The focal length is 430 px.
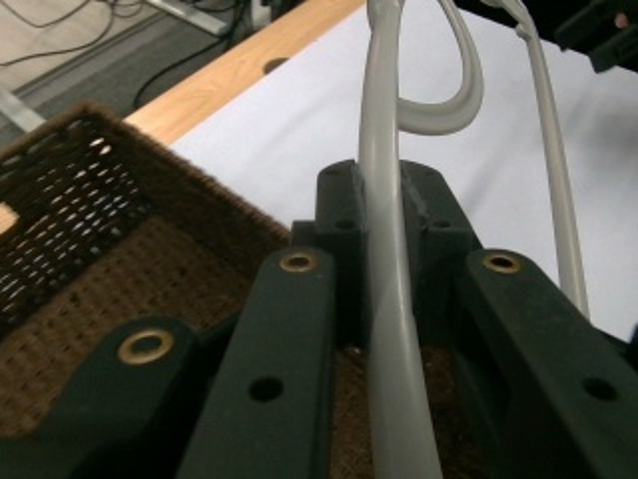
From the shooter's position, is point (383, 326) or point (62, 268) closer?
point (383, 326)

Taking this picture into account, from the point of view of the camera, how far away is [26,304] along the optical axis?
1.218 ft

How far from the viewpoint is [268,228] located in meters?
0.268

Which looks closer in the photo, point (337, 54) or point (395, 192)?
point (395, 192)

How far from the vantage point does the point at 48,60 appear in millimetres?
1758

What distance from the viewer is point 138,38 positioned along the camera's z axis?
1862 millimetres

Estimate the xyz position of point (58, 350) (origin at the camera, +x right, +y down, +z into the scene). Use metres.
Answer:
(-0.201, 0.086, 0.349)

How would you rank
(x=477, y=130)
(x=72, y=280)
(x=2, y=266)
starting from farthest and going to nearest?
(x=477, y=130) > (x=72, y=280) > (x=2, y=266)

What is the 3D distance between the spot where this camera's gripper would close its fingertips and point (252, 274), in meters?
0.269

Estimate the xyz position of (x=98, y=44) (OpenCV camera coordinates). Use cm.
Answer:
(-90.1, -79.9, 183.7)

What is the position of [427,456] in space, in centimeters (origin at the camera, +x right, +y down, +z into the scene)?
(1.8, 3.5, 6.9)

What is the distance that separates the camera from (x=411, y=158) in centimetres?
45.6

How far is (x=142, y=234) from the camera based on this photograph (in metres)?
0.407

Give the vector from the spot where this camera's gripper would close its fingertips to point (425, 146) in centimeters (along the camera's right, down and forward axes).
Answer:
(10.4, -9.6, 35.8)

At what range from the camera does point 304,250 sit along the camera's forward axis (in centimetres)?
8.5

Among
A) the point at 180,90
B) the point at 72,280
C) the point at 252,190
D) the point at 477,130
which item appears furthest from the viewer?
the point at 180,90

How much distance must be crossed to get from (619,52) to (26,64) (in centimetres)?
201.8

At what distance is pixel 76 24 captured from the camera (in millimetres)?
1869

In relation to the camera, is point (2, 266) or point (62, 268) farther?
point (62, 268)

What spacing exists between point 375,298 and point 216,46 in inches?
75.35

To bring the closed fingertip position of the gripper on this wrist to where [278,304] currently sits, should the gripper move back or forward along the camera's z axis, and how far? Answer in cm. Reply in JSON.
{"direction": "back", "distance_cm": 3.6}

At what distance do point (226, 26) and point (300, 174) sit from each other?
162.9 centimetres

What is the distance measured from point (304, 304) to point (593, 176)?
471 mm

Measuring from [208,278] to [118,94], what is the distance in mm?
1548

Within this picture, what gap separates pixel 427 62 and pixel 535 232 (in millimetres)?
277

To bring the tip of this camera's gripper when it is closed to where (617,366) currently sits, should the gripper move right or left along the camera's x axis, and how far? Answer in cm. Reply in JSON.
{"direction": "right", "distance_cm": 2.7}

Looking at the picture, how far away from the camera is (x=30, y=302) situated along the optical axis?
37.2 centimetres
